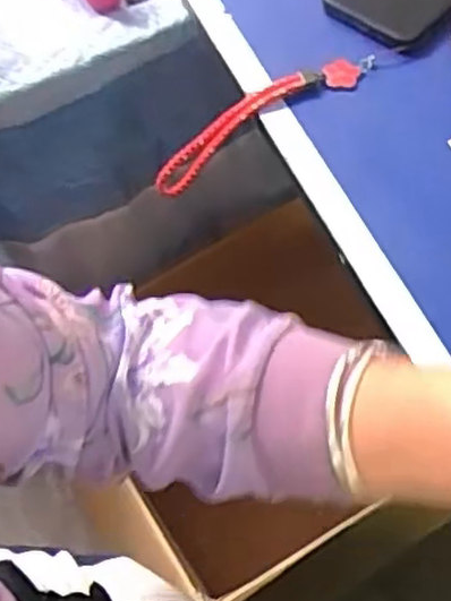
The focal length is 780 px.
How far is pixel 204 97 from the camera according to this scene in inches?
24.23

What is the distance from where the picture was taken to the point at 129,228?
0.709 metres

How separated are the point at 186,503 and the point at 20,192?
43.3 centimetres

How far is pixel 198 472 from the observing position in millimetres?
375

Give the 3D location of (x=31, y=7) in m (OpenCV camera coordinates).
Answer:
(-0.145, -0.220, 0.598)

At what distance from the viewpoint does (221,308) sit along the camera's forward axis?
0.389m

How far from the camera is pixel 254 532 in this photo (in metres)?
0.893

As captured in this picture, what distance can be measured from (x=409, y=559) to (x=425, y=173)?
0.513 m

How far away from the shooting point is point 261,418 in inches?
13.40

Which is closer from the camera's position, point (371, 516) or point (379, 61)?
point (379, 61)

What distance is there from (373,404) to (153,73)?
373 mm

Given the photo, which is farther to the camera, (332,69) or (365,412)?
(332,69)

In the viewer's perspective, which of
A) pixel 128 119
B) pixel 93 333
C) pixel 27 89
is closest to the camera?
pixel 93 333

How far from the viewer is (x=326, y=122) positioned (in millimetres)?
490

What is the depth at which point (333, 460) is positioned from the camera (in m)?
0.336

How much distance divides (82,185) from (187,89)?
0.411ft

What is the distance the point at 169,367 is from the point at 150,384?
0.013 metres

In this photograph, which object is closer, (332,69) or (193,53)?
(332,69)

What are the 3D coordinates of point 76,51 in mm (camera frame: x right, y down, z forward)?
(-106, -179, 571)

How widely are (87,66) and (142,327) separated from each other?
0.273m

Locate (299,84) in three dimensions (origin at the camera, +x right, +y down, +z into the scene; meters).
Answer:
(0.047, -0.138, 0.493)

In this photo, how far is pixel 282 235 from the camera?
30.47 inches

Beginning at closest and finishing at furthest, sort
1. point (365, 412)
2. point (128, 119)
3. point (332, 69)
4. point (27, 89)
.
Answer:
1. point (365, 412)
2. point (332, 69)
3. point (27, 89)
4. point (128, 119)
